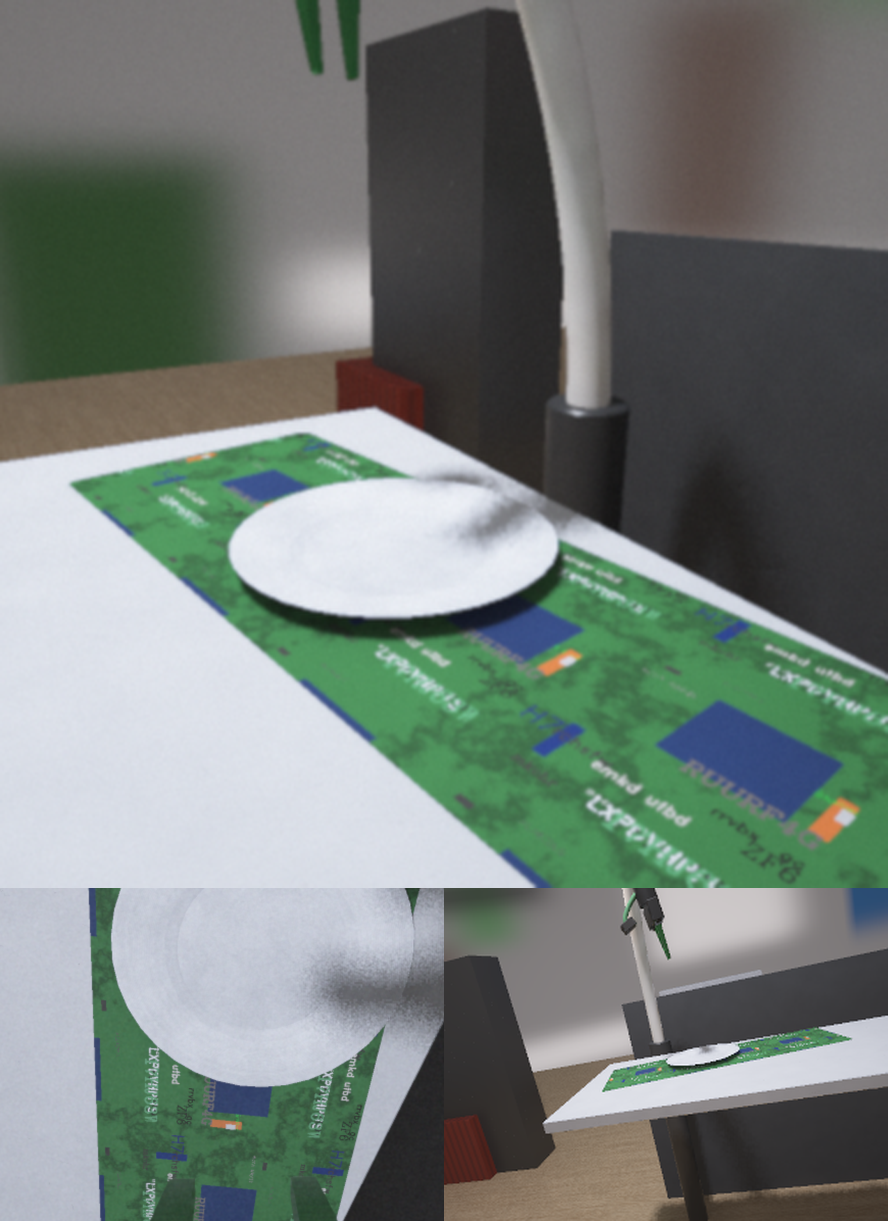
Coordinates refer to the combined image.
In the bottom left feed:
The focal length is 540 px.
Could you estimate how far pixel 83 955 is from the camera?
1.403 ft

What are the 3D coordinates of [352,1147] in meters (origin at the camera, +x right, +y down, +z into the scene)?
(0.122, 0.087, 0.500)

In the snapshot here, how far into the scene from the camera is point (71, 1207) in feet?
1.823

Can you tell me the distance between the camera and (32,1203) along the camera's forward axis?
555 millimetres

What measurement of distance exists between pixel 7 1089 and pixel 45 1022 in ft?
0.266

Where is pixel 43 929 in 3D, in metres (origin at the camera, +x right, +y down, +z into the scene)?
(-0.136, -0.095, 0.420)

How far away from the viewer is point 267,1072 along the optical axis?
45.2 cm

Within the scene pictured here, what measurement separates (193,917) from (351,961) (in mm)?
124

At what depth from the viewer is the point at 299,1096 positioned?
47.7 cm

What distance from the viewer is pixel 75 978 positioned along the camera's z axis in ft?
1.435

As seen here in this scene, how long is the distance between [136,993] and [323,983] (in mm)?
147

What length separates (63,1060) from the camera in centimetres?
47.4

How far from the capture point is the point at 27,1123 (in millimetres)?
508

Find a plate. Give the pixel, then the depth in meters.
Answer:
(263, 944), 0.411 meters

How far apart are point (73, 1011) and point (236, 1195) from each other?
238mm
